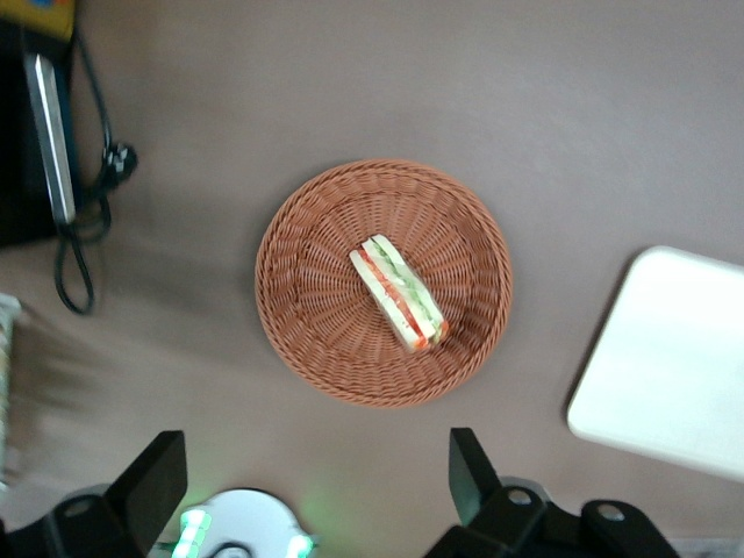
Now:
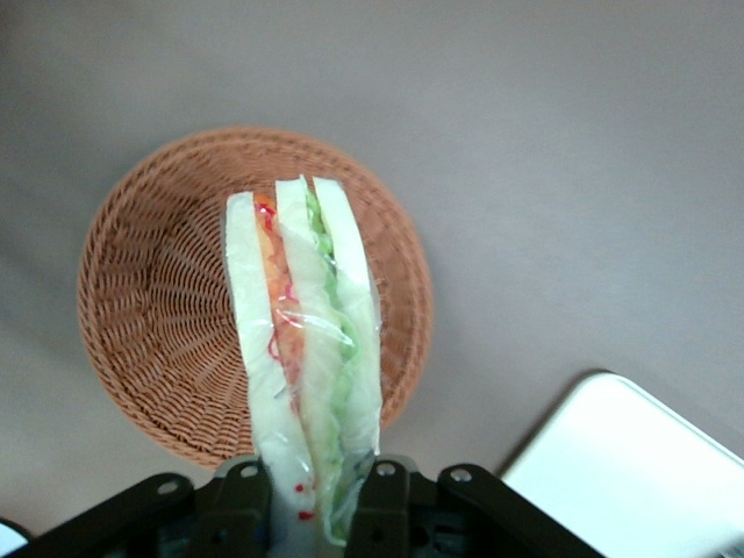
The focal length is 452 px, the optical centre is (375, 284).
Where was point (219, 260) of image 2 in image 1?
[338, 263]
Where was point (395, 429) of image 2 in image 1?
[503, 342]
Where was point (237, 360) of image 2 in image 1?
[377, 329]
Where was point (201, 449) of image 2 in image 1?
[375, 396]
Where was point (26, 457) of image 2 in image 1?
[251, 442]
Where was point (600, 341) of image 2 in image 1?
[638, 227]
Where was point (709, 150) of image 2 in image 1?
[682, 53]
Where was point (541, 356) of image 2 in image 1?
[596, 253]
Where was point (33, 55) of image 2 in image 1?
[170, 168]
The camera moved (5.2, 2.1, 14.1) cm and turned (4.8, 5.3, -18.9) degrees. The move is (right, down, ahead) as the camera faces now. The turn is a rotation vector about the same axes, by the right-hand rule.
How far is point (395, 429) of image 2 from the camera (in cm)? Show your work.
Match in image 1: (503, 342)
Lens distortion: small
With the camera's turn undone = (503, 342) rotated by (-4.8, -5.3, 18.9) degrees = (430, 411)
Parallax in x = 430 - 395 = 35 px
Pixels from centre = 430 - 375 = 55 px
Depth = (focal length * move right - pixels from centre * move ahead) / parallax = (452 * 5.2 - 55 * 14.1) / 35 = (2350.4 - 775.5) / 35 = 1574.9 / 35 = 45.0 cm
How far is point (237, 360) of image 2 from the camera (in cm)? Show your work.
Match in image 1: (377, 329)
Lens distortion: small
With the camera's turn undone = (377, 329) rotated by (-4.8, -5.3, 18.9) degrees = (314, 359)
Parallax in x = 314 - 237 = 77 px
Pixels from centre = 314 - 375 = -61 px
Depth = (focal length * move right - pixels from centre * move ahead) / parallax = (452 * 5.2 - (-61) * 14.1) / 77 = (2350.4 - (-860.1)) / 77 = 3210.5 / 77 = 41.7 cm
